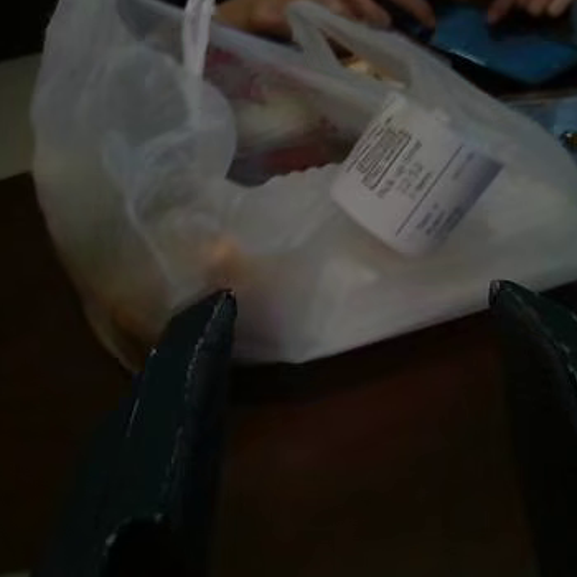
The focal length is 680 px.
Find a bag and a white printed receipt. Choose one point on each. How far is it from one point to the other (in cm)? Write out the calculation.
Bag: pixel (144, 84), depth ≈ 30.9 cm
White printed receipt: pixel (411, 177), depth ≈ 27.3 cm
Difference in the image plane ≈ 12.5 cm
Depth difference = 30.9 - 27.3 = 3.6 cm
Straight-line distance = sqrt(difference in the image plane^2 + depth difference^2) = sqrt(12.5^2 + 3.6^2) = 13.0 cm
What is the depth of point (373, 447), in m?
0.28
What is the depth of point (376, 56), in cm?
34.3
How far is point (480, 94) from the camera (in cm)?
34.3
